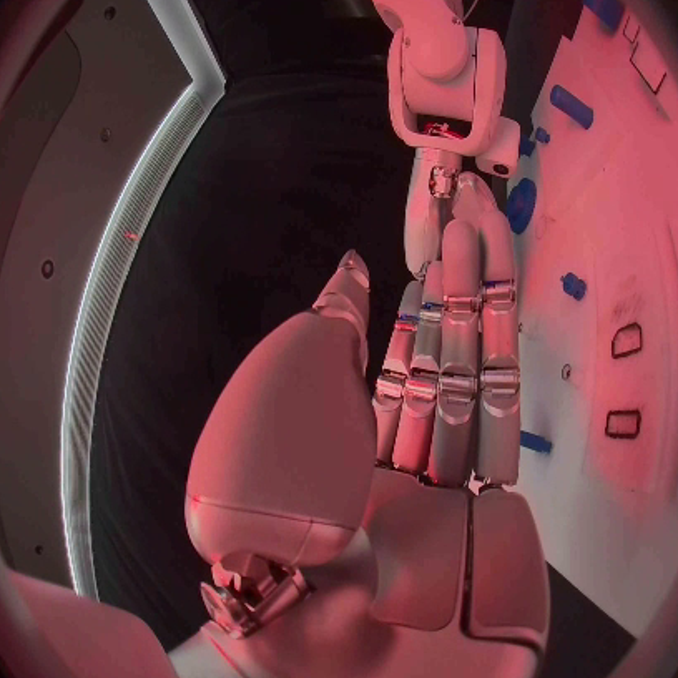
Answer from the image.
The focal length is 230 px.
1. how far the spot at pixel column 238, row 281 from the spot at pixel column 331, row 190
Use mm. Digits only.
437
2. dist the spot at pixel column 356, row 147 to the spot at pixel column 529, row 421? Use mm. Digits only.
939
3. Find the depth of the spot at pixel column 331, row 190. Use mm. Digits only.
780
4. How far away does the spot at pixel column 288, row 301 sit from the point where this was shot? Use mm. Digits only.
743
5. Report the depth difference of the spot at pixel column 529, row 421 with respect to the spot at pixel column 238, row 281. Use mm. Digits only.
-629
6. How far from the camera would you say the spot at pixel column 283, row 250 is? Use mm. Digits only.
773
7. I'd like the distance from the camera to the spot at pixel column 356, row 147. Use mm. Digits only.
793
